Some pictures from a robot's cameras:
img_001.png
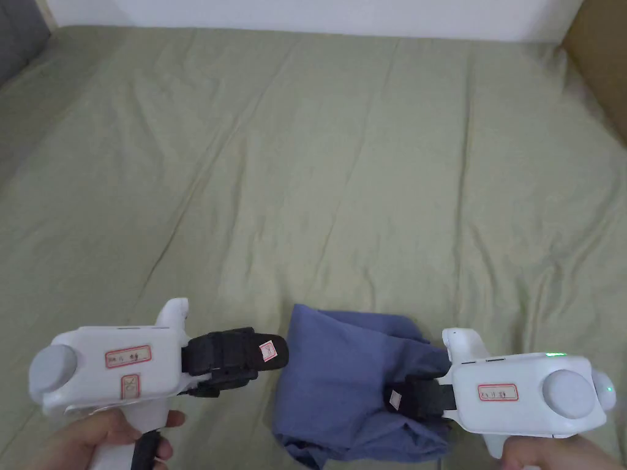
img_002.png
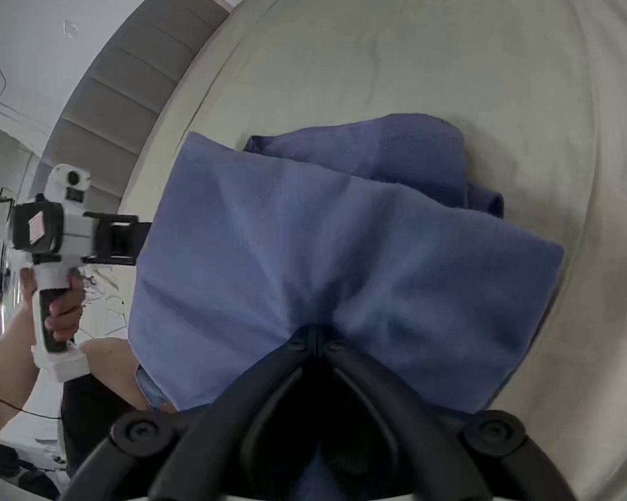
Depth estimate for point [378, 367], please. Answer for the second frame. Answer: 0.076 meters
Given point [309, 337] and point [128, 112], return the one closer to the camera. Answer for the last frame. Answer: Point [309, 337]
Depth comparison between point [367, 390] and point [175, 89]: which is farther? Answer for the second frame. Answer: Point [175, 89]
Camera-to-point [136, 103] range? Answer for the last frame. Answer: 0.639 meters
